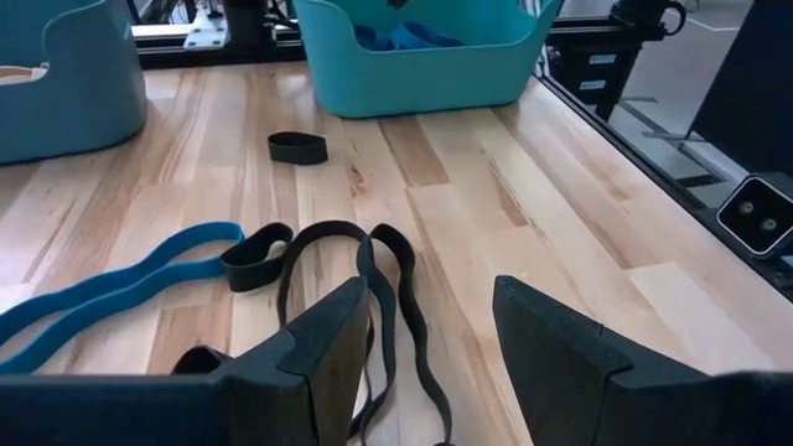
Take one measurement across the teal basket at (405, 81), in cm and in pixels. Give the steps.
True size ≈ 22.9 cm
Edges: (307, 58), (535, 58)
Apparent size = 535 − 307 = 228 px
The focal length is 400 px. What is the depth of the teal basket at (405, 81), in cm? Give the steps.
Distance from the camera = focal length × true size / apparent size = 400 × 22.9 / 228 = 40.2 cm
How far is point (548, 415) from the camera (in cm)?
7.7
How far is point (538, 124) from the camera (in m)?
0.435
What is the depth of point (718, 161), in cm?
194.7
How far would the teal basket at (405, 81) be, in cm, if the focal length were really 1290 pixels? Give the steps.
Distance from the camera = focal length × true size / apparent size = 1290 × 22.9 / 228 = 129.6 cm
